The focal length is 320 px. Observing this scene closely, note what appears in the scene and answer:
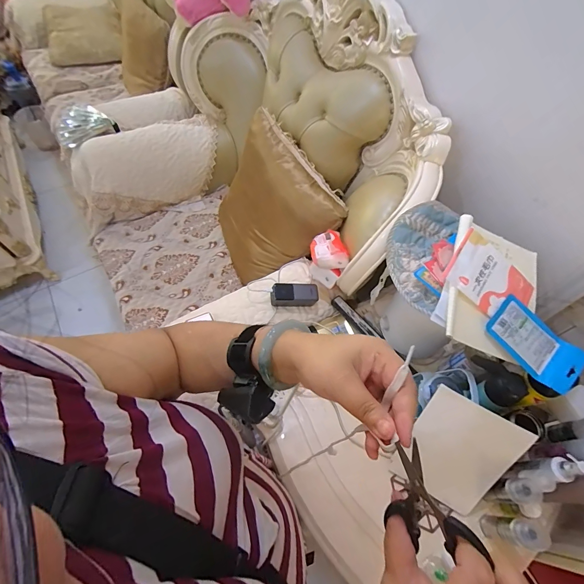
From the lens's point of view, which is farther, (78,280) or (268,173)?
(78,280)

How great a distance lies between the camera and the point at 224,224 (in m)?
1.30

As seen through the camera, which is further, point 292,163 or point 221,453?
point 292,163

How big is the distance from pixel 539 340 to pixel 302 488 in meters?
0.61

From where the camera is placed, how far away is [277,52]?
1082mm

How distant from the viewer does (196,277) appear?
122.2 centimetres

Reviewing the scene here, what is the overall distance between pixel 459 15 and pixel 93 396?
1.03 metres

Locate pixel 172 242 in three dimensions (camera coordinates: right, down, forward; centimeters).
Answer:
(-50.2, -20.9, 132.6)

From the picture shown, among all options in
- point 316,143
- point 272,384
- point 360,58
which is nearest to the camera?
point 272,384

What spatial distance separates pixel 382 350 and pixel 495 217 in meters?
0.76

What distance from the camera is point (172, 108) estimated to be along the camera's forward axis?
1.53 metres

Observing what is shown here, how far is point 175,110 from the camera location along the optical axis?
1537 mm

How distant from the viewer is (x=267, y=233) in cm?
111.8

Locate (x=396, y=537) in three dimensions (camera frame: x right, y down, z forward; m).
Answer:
(0.084, 0.197, 0.254)

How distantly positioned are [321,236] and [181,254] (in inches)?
25.28

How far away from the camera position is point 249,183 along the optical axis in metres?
1.10

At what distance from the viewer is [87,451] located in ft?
0.77

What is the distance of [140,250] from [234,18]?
98.8 centimetres

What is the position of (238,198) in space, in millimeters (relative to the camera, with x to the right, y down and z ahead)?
(-197, -344, 1166)

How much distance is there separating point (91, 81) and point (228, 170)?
1.52 metres

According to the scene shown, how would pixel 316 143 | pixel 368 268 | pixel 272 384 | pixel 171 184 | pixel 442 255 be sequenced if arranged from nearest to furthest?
1. pixel 272 384
2. pixel 442 255
3. pixel 368 268
4. pixel 316 143
5. pixel 171 184

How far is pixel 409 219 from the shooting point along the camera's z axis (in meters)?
0.69

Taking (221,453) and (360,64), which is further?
(360,64)
